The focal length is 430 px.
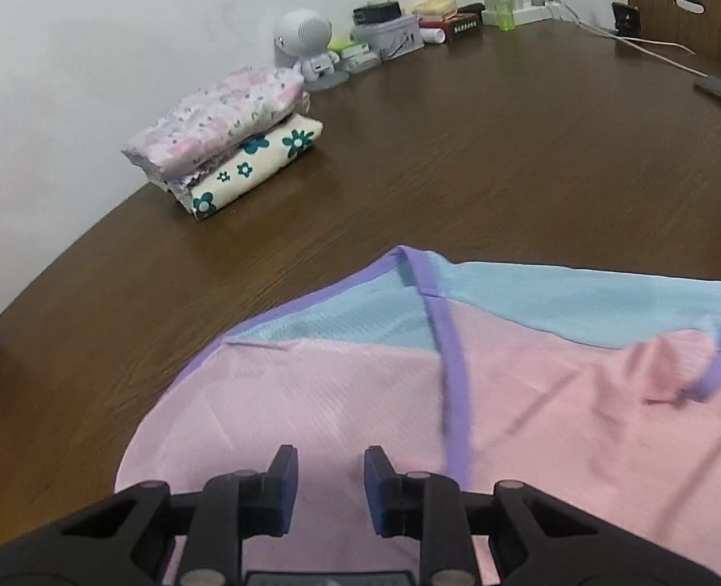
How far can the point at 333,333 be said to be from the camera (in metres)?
0.246

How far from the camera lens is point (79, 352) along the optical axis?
1.024ft

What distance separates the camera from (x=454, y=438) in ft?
0.598

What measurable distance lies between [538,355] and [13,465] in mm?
394

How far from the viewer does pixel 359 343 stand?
0.775ft

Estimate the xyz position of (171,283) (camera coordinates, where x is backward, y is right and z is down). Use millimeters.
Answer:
(-336, -160, -11)

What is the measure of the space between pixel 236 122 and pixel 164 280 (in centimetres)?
16.1

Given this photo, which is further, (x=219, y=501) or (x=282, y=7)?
(x=282, y=7)

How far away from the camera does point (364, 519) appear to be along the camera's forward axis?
0.168 m

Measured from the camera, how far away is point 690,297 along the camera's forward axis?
0.203m

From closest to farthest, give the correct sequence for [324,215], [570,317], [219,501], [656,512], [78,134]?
[219,501] → [656,512] → [570,317] → [324,215] → [78,134]

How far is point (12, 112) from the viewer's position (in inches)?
14.68

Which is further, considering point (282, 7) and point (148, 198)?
point (282, 7)

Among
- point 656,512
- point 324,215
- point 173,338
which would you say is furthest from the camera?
point 324,215

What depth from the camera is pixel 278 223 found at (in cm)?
35.2

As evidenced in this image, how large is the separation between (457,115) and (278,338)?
0.318 metres

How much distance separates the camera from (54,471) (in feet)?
0.746

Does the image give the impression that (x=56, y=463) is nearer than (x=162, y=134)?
Yes

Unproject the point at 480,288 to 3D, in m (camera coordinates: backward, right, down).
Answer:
(-0.243, 0.071, -0.003)

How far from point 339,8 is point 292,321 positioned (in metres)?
0.624

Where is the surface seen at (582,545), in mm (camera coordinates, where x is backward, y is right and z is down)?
(-59, 42, 44)

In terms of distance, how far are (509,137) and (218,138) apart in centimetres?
26.9

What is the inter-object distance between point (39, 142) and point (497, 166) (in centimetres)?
54.8
